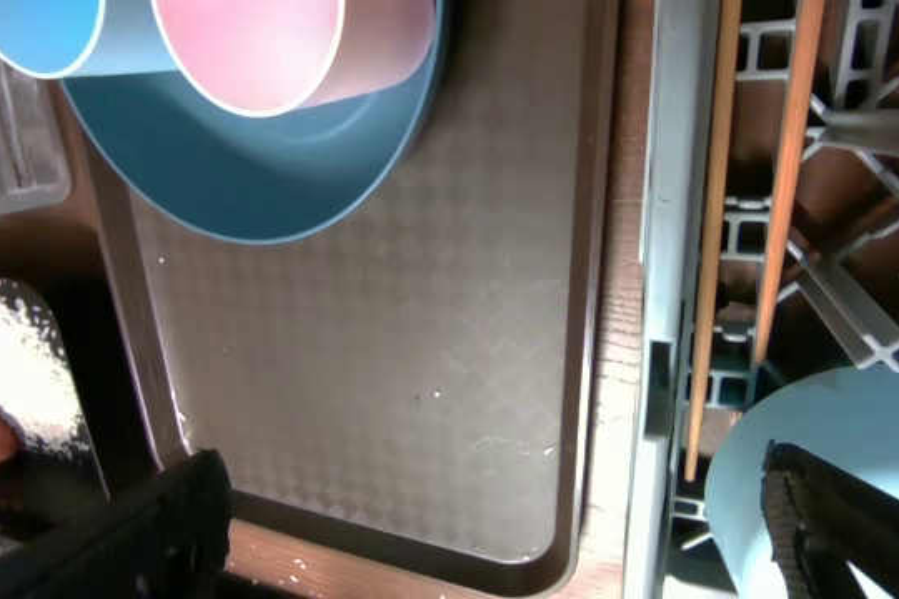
### Camera view: the wooden chopstick @ x=801, y=97 left or right of the gripper? Answer in JSON.
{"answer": "right"}

### The wooden chopstick @ x=801, y=97: does the gripper go up or down in its camera picture to point straight at it? Answer in JSON.
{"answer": "up"}

### how much further forward from the fingertips to the wooden chopstick @ x=801, y=97
(Unit: millimetres) Answer in JSON.
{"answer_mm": 112}

